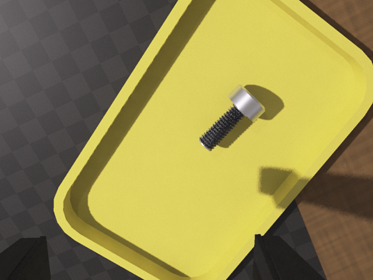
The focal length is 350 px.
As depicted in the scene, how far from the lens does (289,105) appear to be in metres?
0.226

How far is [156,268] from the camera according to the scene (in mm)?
254

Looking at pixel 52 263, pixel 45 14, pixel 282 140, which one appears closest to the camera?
pixel 45 14

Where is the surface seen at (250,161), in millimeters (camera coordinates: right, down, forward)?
(43, 14, 237)

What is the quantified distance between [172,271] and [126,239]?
42mm

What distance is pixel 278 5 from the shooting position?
0.680 feet

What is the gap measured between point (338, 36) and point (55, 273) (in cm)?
25.3

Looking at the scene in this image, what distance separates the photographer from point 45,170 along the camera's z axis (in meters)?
0.241

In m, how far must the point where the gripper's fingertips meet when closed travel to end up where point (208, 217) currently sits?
0.129

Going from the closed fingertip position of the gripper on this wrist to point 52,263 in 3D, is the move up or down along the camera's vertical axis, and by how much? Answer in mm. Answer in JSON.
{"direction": "down", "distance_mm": 51}

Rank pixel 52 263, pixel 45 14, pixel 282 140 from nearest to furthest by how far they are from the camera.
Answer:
pixel 45 14 < pixel 282 140 < pixel 52 263

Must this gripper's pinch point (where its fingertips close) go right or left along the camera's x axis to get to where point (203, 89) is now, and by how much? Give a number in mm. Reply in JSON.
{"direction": "right", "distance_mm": 23}

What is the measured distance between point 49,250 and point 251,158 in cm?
16.2

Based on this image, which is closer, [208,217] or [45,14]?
[45,14]

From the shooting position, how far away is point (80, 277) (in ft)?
0.869

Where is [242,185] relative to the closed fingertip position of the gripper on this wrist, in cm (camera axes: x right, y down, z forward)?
(5.1, -1.0, 11.9)

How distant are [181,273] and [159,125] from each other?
11.5 centimetres

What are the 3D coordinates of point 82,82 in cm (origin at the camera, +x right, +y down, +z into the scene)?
(-6.6, -3.7, 22.4)

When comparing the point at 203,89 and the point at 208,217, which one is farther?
the point at 208,217

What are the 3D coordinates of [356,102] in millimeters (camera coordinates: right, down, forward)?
(105, -23, 217)

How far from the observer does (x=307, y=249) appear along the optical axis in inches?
10.24

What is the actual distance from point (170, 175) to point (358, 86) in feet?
0.435

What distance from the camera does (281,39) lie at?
0.705ft

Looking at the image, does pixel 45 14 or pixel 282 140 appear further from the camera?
pixel 282 140

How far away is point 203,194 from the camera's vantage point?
9.59 inches

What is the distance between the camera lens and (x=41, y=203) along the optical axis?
0.812 ft

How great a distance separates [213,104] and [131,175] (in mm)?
73
